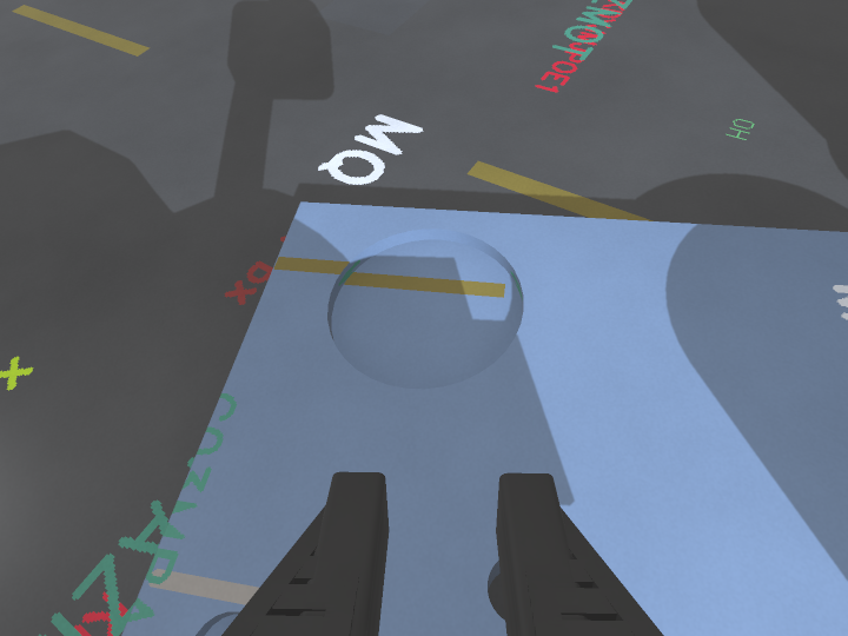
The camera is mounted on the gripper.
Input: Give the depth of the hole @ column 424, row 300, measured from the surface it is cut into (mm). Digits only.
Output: 4
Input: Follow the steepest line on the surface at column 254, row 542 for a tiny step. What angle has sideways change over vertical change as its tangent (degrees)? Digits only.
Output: 90
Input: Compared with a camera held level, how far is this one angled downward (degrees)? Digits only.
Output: 55
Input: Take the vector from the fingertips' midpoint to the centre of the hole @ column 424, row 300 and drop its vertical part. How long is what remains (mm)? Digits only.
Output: 58
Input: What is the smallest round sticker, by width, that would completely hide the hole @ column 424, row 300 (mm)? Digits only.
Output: 50
